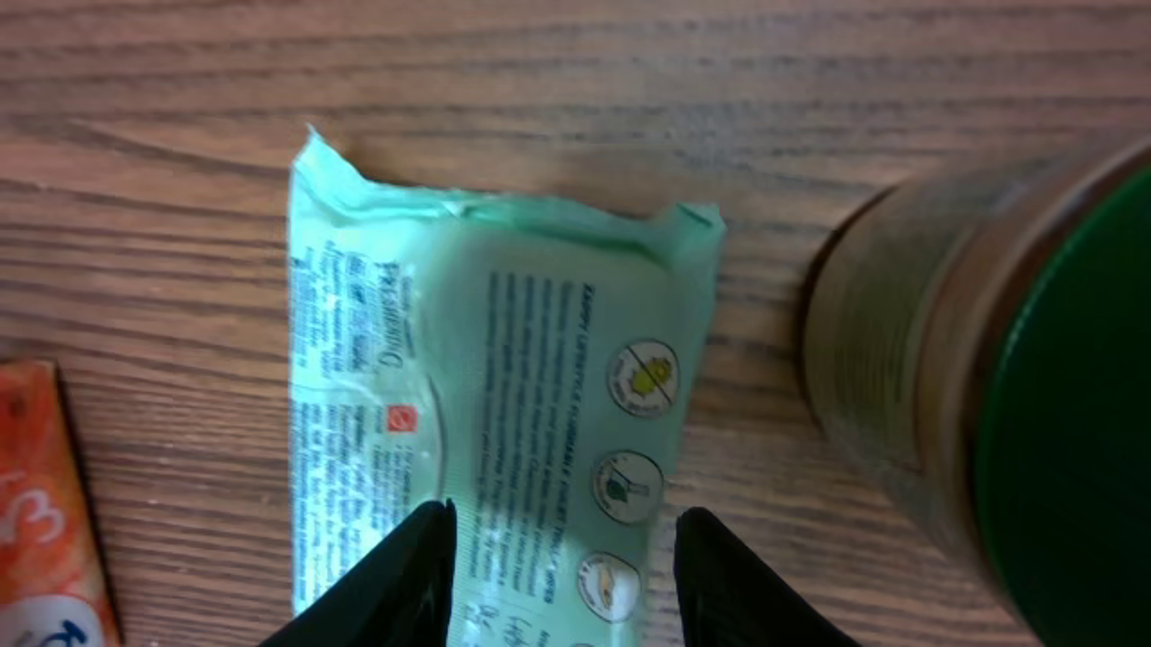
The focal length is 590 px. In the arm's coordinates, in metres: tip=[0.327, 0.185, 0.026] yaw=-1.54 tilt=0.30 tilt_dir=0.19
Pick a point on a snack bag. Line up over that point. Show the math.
Snack bag: pixel (542, 396)
Where the gripper would land: (572, 510)
Error right in the image ≈ -0.005 m
Error up in the image ≈ 0.021 m
Image right, in the arm's axes = (cos(yaw), sin(yaw)) = (cos(-1.54), sin(-1.54)) = (0.031, -1.000)
Image up, in the arm's axes = (-sin(yaw), cos(yaw)) = (1.000, 0.031)
Move = error right × image right + error up × image up = -0.005 × (0.031, -1.000) + 0.021 × (1.000, 0.031) = (0.021, 0.006) m
Target = tip + move = (0.327, 0.185) + (0.021, 0.006) = (0.348, 0.191) m
Length of the move = √(0.021² + 0.006²) = 0.022 m
Lined up already (within 0.02 m)? 0.022 ≥ 0.02, so no
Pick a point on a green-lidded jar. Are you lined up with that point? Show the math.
Green-lidded jar: pixel (977, 329)
Where the gripper would land: (572, 510)
Error right in the image ≈ 0.045 m
Error up in the image ≈ 0.039 m
Image right, in the arm's axes = (cos(yaw), sin(yaw)) = (cos(-1.54), sin(-1.54)) = (0.031, -1.000)
Image up, in the arm's axes = (-sin(yaw), cos(yaw)) = (1.000, 0.031)
Move = error right × image right + error up × image up = 0.045 × (0.031, -1.000) + 0.039 × (1.000, 0.031) = (0.040, -0.044) m
Target = tip + move = (0.327, 0.185) + (0.040, -0.044) = (0.367, 0.141) m
Length of the move = √(0.040² + (-0.044)²) = 0.059 m
Lined up (within 0.02 m)? 0.059 ≥ 0.02, so no
